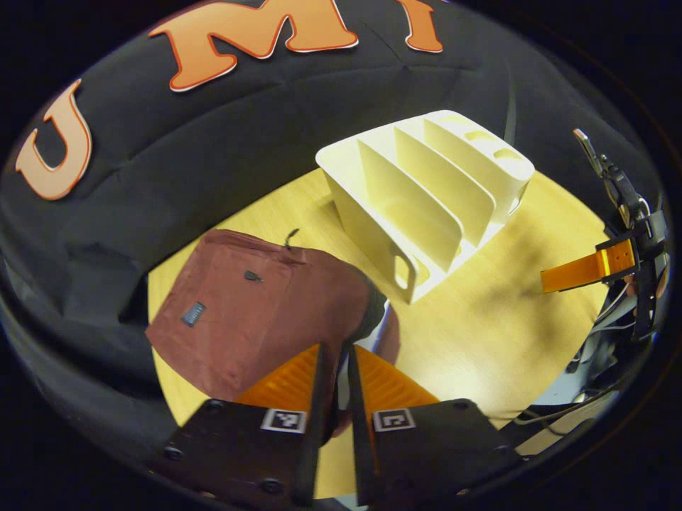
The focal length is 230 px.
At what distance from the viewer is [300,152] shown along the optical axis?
0.50 meters

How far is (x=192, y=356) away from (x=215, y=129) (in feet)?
1.50

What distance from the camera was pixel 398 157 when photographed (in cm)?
41.0

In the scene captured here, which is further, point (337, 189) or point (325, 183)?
point (325, 183)

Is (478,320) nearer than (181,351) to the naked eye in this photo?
No

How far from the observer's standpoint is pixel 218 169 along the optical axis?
40.5cm

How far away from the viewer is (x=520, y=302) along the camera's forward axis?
0.31 m

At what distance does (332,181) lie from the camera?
314mm

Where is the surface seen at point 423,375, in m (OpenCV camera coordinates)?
(0.128, 0.202, 0.281)

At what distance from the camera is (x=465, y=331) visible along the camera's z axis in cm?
30.4

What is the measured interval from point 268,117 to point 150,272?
1.935 ft

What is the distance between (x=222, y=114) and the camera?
297mm

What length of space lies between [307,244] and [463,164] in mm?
372

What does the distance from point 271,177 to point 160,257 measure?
40.1 cm

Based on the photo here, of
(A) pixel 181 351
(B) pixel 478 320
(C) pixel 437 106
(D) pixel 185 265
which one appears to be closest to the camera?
(A) pixel 181 351

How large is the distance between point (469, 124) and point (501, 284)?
38.6 cm

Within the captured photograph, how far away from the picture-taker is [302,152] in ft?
1.67

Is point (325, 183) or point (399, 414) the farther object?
point (325, 183)

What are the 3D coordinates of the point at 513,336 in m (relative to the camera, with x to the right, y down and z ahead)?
(0.298, 0.151, 0.280)

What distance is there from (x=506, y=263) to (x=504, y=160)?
0.772 feet

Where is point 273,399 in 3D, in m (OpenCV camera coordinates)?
(-0.027, 0.069, 0.074)

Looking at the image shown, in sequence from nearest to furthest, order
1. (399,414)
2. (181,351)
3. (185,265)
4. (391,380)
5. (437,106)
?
(399,414) < (391,380) < (181,351) < (185,265) < (437,106)

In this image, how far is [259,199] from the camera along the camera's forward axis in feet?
1.88
